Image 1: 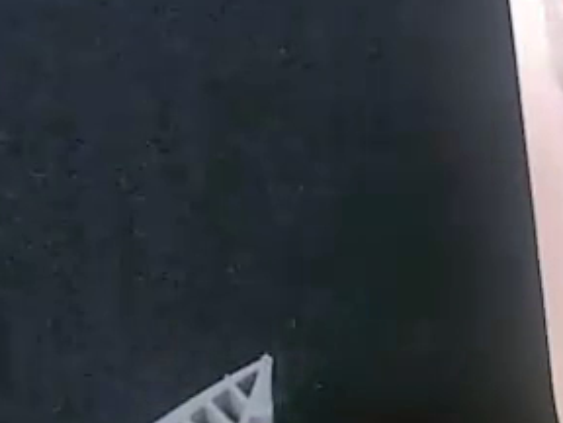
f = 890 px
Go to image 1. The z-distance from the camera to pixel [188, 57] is 17.7 cm.
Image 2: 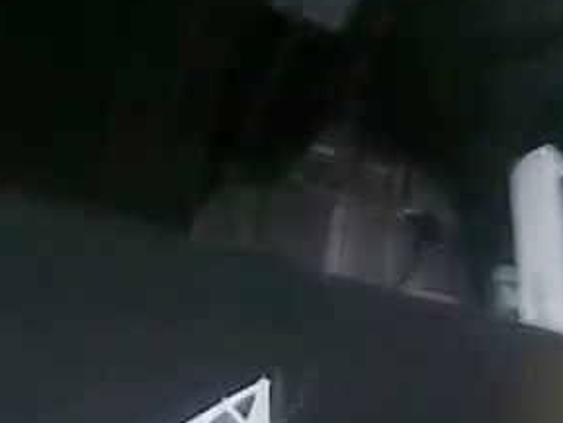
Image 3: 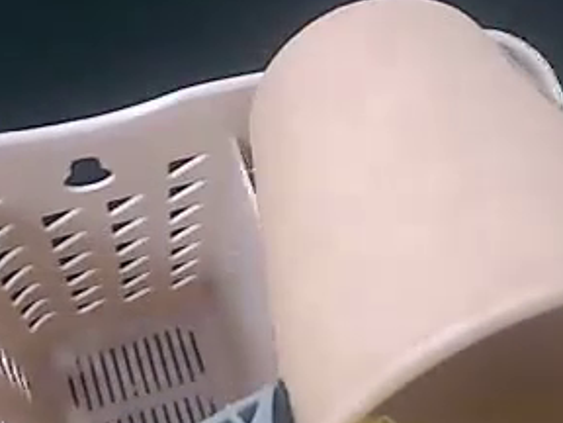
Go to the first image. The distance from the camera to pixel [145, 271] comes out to 17.7 cm.
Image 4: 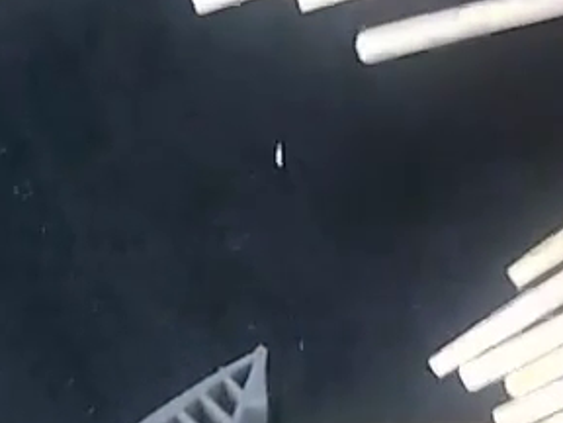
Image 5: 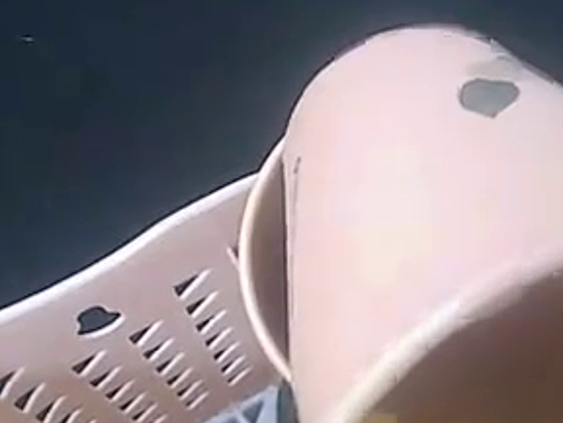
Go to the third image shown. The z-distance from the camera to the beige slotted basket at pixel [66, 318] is 30.8 cm.
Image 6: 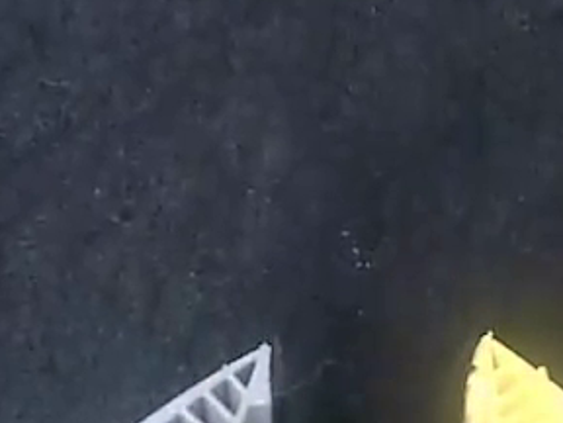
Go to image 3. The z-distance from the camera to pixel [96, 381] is 32.7 cm.
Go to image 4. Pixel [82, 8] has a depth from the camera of 17.6 cm.
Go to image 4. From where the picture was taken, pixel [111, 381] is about 18.2 cm away.
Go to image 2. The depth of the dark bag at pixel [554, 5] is 94.1 cm.
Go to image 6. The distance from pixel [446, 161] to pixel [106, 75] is 5.4 cm.
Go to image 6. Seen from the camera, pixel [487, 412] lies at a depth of 10.9 cm.
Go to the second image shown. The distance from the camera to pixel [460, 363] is 36.6 cm.
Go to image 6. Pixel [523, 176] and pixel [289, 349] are 4.5 cm apart.
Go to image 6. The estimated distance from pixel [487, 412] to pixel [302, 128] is 5.4 cm.
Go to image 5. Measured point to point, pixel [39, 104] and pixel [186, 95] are 6.2 cm apart.
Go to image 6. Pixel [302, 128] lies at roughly 14.0 cm from the camera.
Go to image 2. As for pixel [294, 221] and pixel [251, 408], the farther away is pixel [294, 221].
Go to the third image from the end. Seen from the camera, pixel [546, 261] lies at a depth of 16.8 cm.
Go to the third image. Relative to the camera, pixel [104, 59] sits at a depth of 37.5 cm.
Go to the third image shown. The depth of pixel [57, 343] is 31.9 cm.
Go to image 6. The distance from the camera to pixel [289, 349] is 13.6 cm.
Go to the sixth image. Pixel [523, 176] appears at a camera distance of 13.6 cm.
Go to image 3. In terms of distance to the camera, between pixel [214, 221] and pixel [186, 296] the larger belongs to pixel [186, 296].
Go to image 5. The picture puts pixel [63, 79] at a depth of 39.4 cm.
